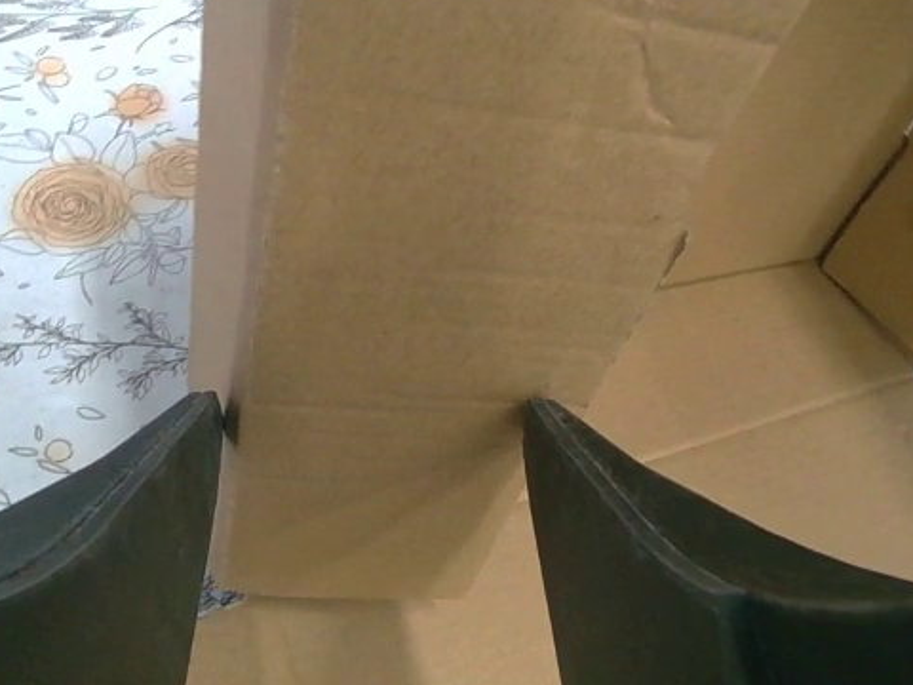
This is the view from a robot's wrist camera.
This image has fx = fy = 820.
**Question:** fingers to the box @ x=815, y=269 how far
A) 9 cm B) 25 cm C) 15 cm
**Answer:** B

